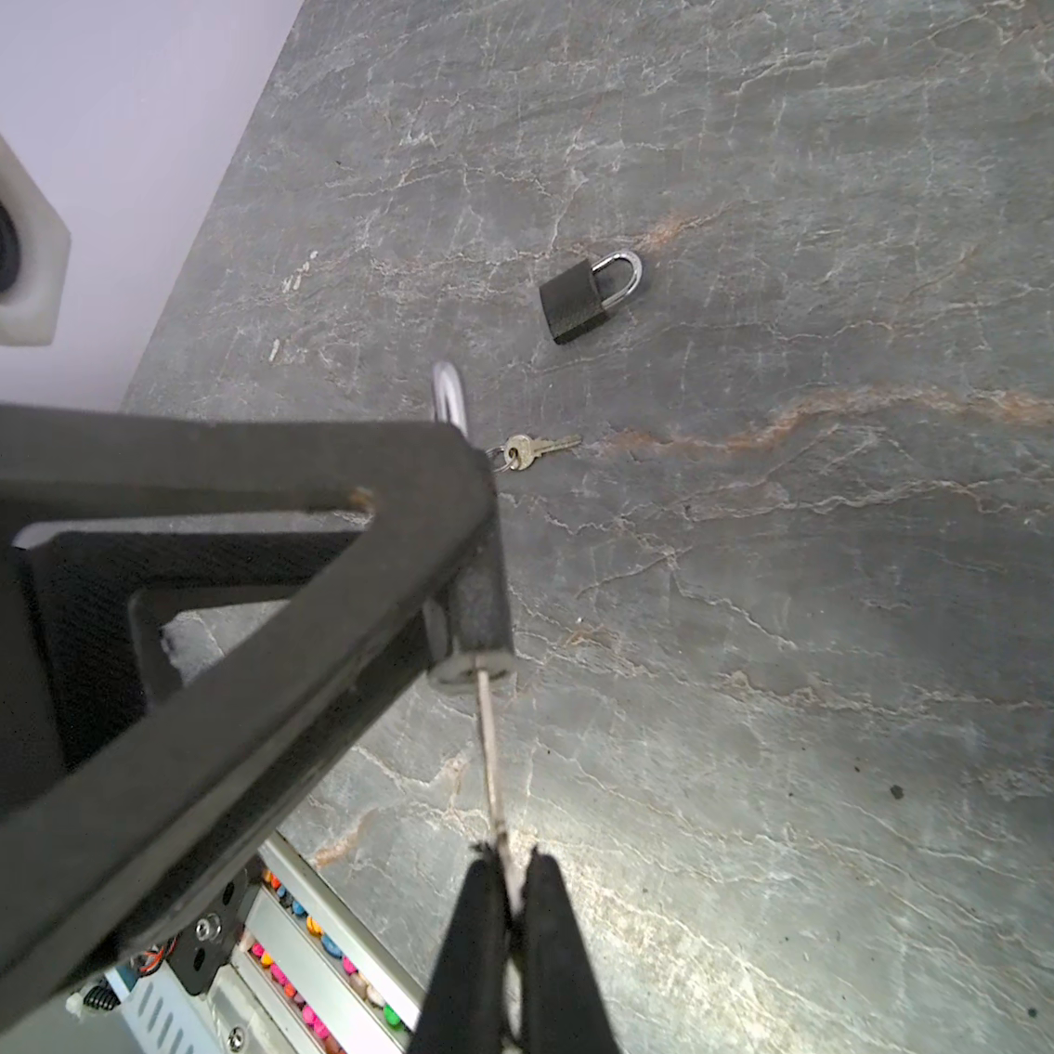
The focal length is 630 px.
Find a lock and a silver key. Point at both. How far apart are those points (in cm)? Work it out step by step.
Lock: at (575, 307), depth ~ 30.6 cm
Silver key: at (526, 447), depth ~ 31.0 cm
Offset in the image plane ~ 6.7 cm
Depth offset = 31.0 - 30.6 = 0.4 cm
Distance = sqrt(offset in the image plane**2 + depth offset**2) = sqrt(6.7**2 + 0.4**2) = 6.7 cm
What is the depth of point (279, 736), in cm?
7.2
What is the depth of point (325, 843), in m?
0.315
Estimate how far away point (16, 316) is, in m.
0.121
